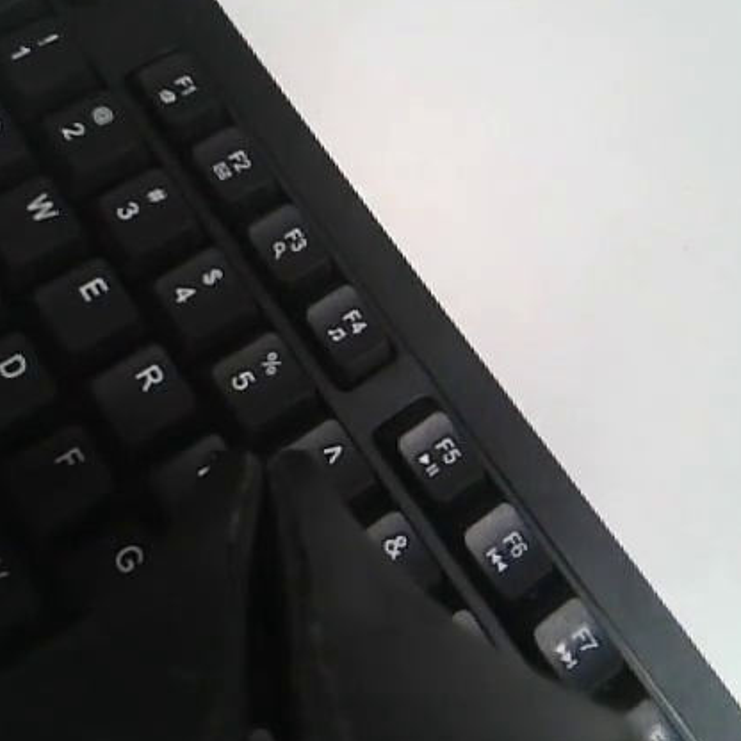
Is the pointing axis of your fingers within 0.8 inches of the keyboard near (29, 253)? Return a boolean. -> false
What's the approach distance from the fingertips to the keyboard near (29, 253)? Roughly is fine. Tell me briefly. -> Approximately 2 inches.
